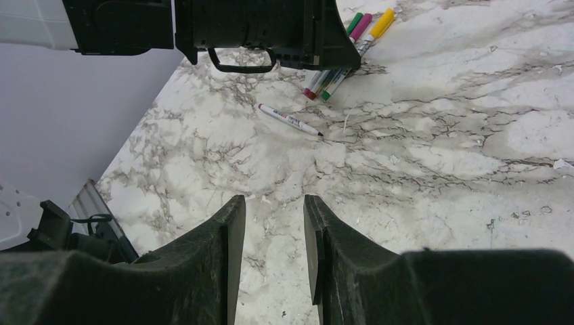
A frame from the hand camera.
| the surface at 415,42 z-depth | 34.0 cm |
| the surface at 512,148 camera range | 23.7 cm |
| depth reading for the surface at 41,159 | 61.8 cm |
